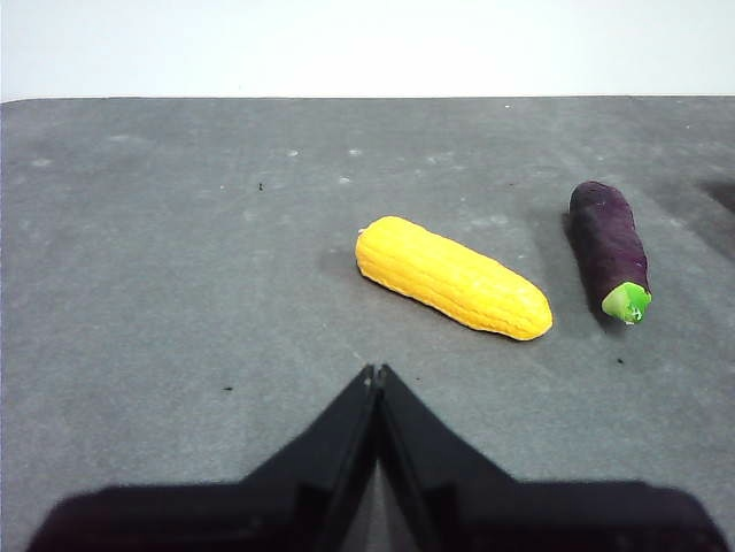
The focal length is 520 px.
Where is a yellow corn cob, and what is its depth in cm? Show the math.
Pixel: (417, 263)
Edge pixels: (359, 235), (550, 326)
Span in the image = sqrt((550 - 359)**2 + (326 - 235)**2) = 212 px
Real span ~ 13.2 cm
Depth = focal length * real span / span in the image = 520 * 13.2 / 212 = 32.4 cm
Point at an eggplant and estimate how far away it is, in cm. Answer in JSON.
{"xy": [605, 242], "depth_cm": 35.1}
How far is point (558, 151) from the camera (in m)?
0.57
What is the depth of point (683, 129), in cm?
63.8
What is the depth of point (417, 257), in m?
0.32
